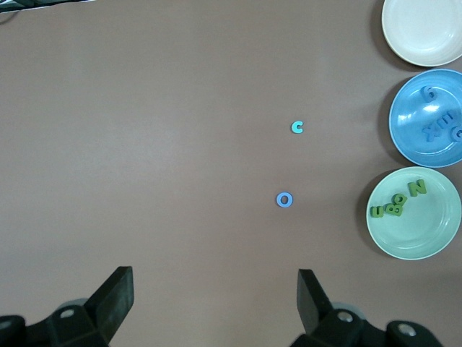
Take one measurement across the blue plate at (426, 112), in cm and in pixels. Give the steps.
Actual size ≈ 19.3 cm
Edge pixels: (425, 71), (425, 166)
Size in the image = 166 - 71 = 95 px
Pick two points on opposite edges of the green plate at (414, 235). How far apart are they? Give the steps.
Actual size ≈ 19.7 cm
Edge pixels: (413, 167), (413, 259)
Size in the image = 259 - 167 = 92 px
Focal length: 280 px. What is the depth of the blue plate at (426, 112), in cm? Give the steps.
Depth = focal length * actual size / size in the image = 280 * 19.3 / 95 = 56.9 cm
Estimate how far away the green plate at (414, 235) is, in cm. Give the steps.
Depth = focal length * actual size / size in the image = 280 * 19.7 / 92 = 60.0 cm
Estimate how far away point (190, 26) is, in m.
0.58
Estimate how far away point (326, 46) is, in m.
0.58
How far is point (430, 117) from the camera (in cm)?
58.1
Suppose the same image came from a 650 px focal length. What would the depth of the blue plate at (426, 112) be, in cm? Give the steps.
Depth = focal length * actual size / size in the image = 650 * 19.3 / 95 = 132.1 cm
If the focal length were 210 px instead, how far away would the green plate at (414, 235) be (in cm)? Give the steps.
Depth = focal length * actual size / size in the image = 210 * 19.7 / 92 = 45.0 cm
